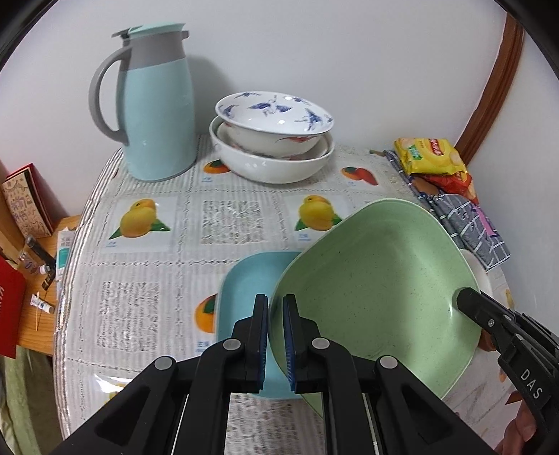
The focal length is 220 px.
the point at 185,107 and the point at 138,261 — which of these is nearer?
the point at 138,261

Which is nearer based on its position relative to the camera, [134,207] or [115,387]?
[115,387]

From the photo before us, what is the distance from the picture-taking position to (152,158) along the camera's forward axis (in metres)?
0.272

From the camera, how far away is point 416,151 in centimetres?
41.5

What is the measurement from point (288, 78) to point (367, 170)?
0.244m

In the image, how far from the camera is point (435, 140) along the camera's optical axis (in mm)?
414

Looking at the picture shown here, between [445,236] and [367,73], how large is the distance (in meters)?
0.414

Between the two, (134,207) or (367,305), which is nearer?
(367,305)

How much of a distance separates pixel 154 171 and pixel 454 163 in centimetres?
61.3

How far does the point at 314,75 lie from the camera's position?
0.356 meters

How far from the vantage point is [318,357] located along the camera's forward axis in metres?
0.068

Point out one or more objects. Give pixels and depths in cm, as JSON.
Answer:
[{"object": "pale green square plate", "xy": [378, 290], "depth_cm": 14.0}, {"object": "light blue jug", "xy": [158, 103], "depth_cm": 21.9}, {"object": "light blue plate", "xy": [246, 282], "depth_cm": 21.6}]

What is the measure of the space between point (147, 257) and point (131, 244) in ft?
0.104

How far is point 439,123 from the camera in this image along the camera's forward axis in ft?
1.562

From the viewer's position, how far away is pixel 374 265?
144mm

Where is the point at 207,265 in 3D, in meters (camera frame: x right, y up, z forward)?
(-0.079, -0.041, 0.231)

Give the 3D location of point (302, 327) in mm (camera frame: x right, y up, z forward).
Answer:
(10, -42, 86)

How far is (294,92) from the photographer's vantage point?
37.8 centimetres
